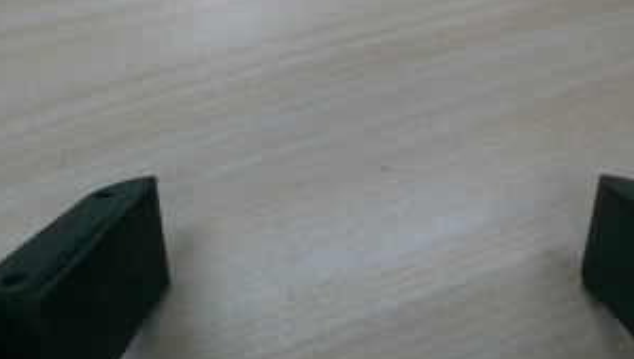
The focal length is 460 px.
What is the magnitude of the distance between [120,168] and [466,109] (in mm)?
86

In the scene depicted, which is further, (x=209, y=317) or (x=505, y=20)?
(x=505, y=20)

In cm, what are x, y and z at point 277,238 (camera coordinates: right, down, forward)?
(-0.8, 1.3, 10.2)

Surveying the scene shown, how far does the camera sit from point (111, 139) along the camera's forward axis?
114 mm

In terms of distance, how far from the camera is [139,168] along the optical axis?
0.111m

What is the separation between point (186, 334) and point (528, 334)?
0.068 m

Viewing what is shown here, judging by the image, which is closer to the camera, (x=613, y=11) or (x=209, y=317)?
(x=209, y=317)

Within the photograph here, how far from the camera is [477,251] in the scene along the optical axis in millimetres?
99

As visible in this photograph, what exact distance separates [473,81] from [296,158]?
5.1cm

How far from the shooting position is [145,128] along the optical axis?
0.379 ft

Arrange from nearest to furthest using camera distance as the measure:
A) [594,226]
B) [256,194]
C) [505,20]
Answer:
[594,226], [256,194], [505,20]

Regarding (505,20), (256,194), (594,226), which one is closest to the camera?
(594,226)

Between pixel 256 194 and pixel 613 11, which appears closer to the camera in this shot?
pixel 256 194

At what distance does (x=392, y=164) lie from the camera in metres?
0.109

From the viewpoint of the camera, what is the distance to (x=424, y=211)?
0.340ft

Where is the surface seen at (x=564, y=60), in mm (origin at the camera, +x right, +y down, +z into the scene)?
(68, -33, 121)

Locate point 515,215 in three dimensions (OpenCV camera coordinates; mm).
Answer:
(45, 8, 102)

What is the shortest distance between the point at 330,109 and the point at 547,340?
0.231ft

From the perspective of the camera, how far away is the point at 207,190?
108mm

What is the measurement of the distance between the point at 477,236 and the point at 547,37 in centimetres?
6.5

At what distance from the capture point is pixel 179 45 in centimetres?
12.7

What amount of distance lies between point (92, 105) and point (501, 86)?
0.106 m

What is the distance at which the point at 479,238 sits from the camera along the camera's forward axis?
10.0cm
